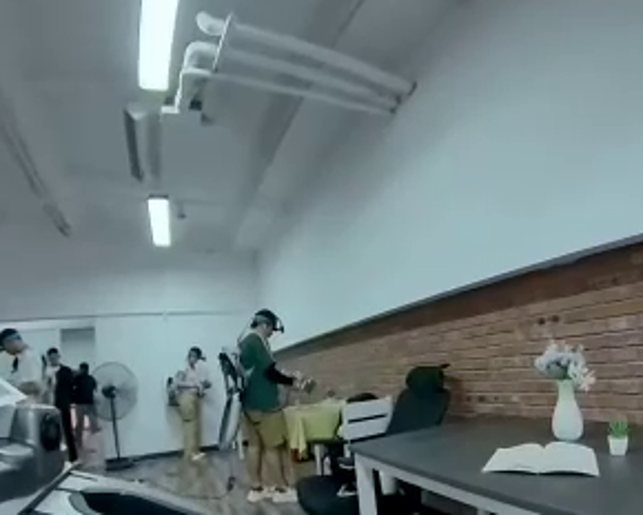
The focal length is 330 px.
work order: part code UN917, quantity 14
1. Are the camera and the book at pixel (544, 458) less than 0.5 m apart?
No
2. If I'm looking through this camera, how far away is point (641, 271), in meters? Leave out the unit.
0.9
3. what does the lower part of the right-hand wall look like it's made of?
it looks like it's made of reddish-brown brick.
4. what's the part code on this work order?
the part code is UN917.
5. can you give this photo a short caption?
people standing around a room with tables and a fan
6. How far from the camera would you say point (158, 296) is, in meters? Leave out the unit.
4.6
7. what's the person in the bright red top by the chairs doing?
their top is green, not red; they're looking down at their hands
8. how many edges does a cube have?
12 edges
